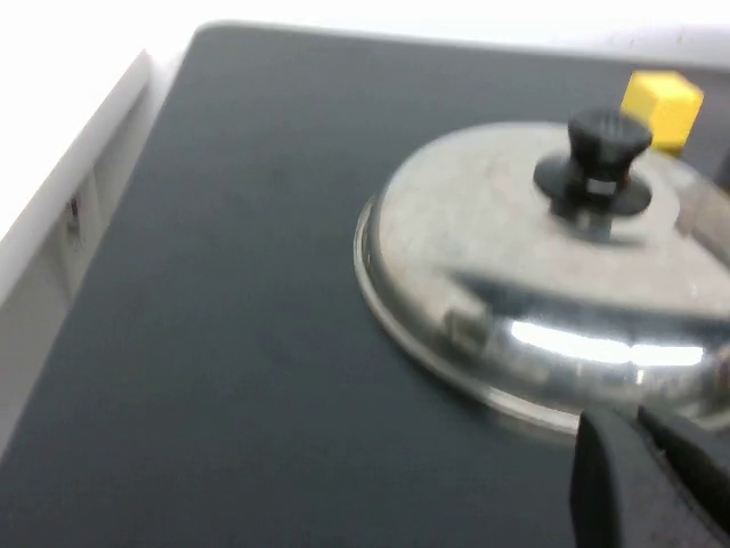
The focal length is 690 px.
Query: Let me know the depth of pixel (361,371).
Result: 27.7 cm
Query: which is deeper pixel (32,180) or pixel (520,417)
Result: pixel (32,180)
Query: Camera distance of pixel (65,163)?
Result: 46.4 cm
Query: Estimate the camera's range to pixel (381,347).
Result: 28.9 cm
Query: What's the camera's distance to pixel (473,53)?
Result: 58.2 cm
Query: Is pixel (273,306) in excess of 40 cm from the lens? Return a boolean.
Result: false
